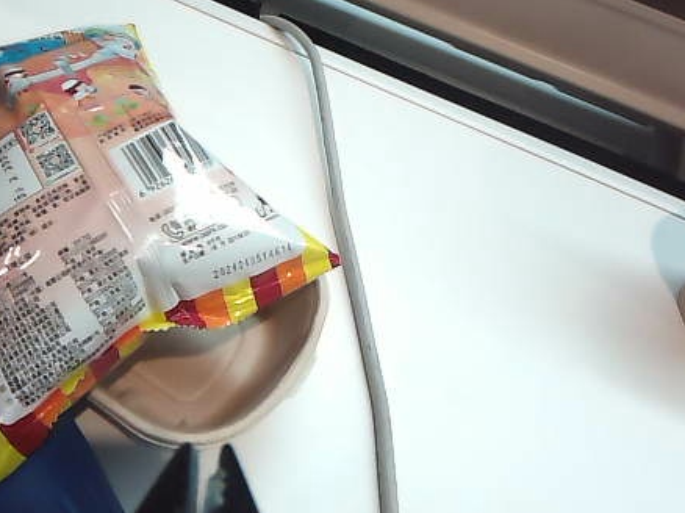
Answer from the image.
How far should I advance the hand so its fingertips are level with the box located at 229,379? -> 171 millimetres.
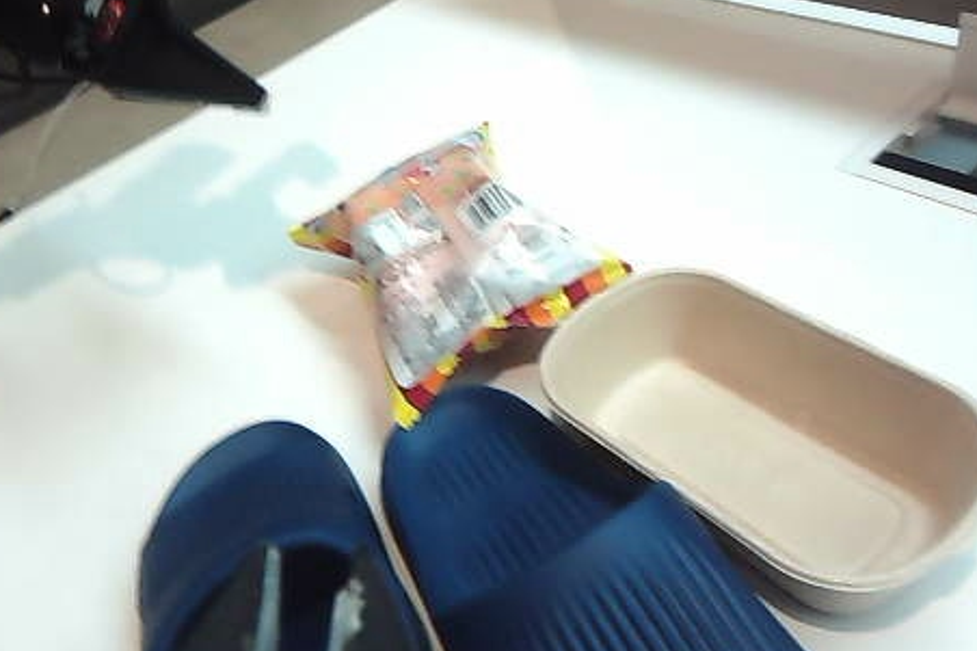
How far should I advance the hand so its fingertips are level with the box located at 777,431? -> 270 millimetres.
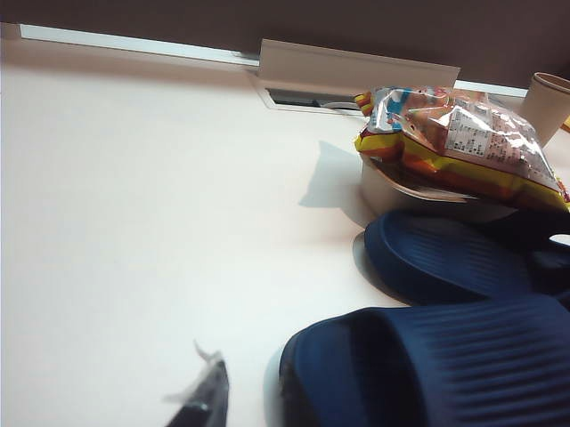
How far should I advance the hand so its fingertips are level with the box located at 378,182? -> 258 millimetres.
